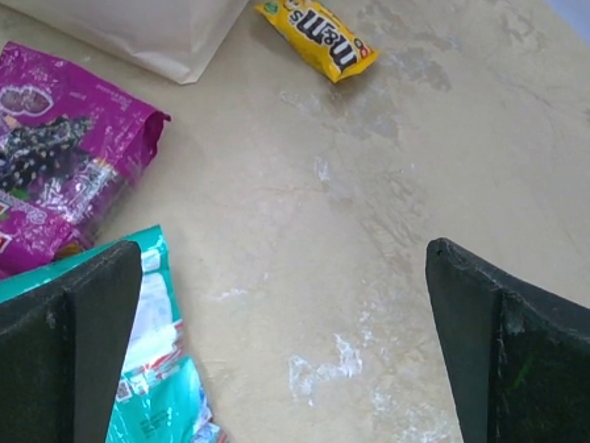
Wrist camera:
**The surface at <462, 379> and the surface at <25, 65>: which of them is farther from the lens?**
surface at <25, 65>

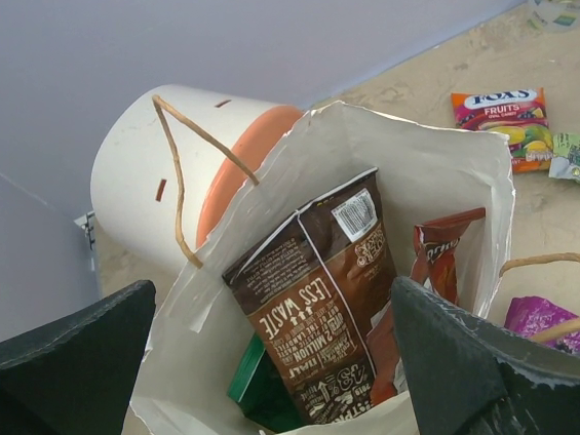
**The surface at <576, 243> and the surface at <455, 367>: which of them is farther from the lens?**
surface at <576, 243>

